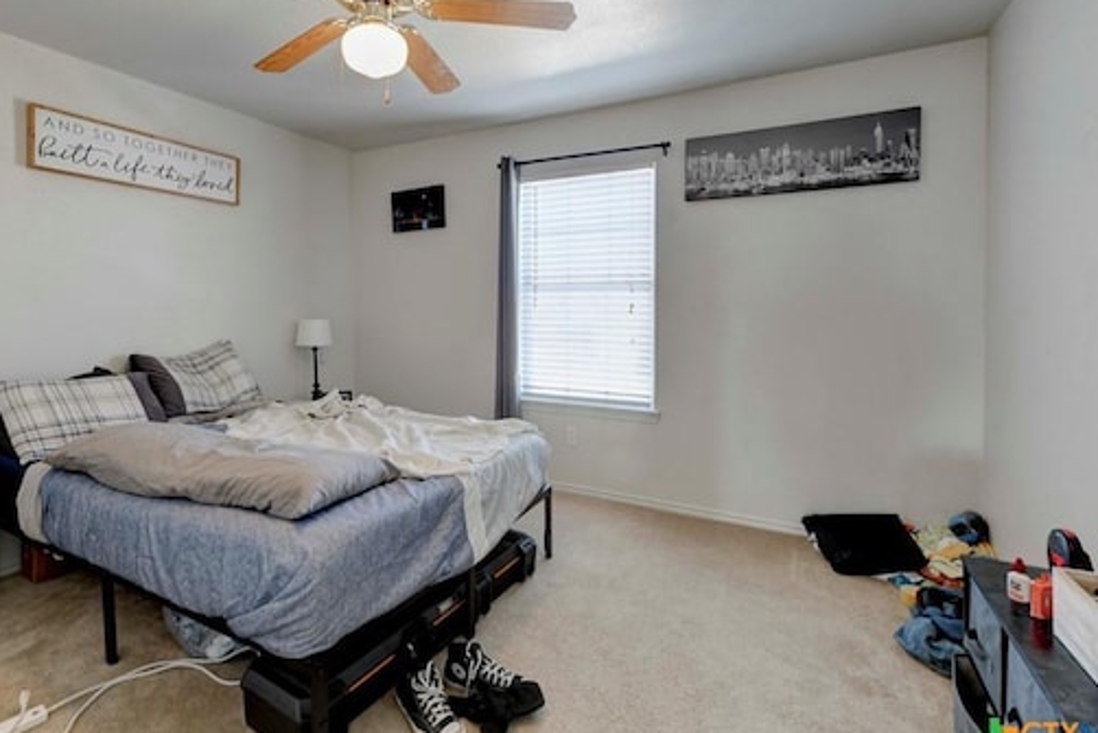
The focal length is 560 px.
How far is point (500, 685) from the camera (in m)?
1.876
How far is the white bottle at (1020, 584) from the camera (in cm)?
130.2
